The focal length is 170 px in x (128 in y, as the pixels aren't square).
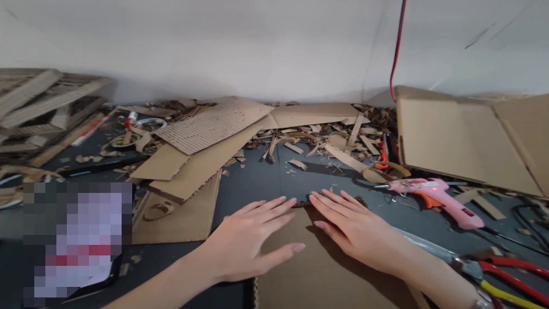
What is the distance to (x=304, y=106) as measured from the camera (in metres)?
0.511

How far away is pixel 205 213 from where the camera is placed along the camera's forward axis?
0.892 feet

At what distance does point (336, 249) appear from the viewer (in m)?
0.233

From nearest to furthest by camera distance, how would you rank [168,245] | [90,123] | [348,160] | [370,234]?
[370,234]
[168,245]
[348,160]
[90,123]

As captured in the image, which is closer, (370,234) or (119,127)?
(370,234)

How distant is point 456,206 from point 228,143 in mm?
417

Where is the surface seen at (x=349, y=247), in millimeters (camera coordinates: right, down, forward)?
(90, 149, 212)

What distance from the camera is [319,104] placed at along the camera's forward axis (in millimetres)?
528

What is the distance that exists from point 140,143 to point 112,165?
0.239 feet

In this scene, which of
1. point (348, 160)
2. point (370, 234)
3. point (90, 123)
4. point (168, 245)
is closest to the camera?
point (370, 234)

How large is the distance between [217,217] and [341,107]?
19.49 inches

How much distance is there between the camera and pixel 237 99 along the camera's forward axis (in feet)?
1.611

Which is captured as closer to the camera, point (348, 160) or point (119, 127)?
point (348, 160)

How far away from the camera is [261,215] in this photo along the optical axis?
0.238 m

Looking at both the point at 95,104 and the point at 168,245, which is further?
the point at 95,104

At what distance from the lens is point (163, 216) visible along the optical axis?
262mm

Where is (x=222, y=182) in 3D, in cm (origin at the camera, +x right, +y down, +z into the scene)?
(-9.5, 6.9, 32.5)

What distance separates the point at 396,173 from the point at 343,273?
0.818ft

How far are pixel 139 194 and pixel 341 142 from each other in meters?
0.417

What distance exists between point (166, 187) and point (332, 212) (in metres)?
0.259

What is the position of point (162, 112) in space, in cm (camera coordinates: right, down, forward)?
(-30.5, -15.1, 47.3)

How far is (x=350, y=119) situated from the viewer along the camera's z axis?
1.546 ft

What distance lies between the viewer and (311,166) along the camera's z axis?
35.6cm
